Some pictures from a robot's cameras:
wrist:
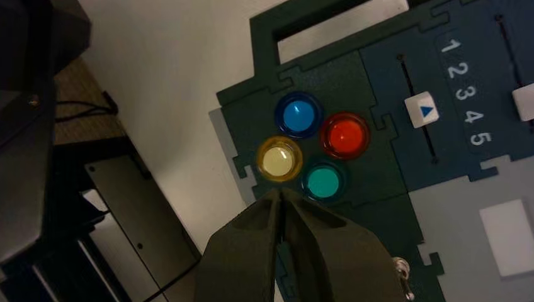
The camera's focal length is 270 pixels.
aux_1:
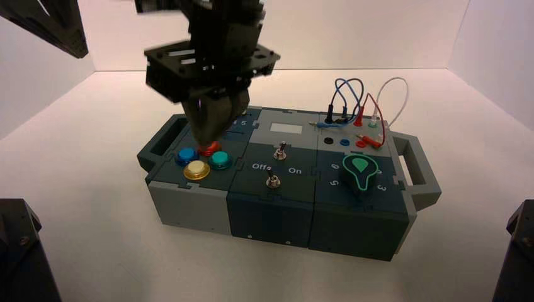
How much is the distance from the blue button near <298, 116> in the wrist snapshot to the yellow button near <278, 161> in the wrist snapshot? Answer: Approximately 34 millimetres.
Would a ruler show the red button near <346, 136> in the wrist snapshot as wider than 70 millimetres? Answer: No.
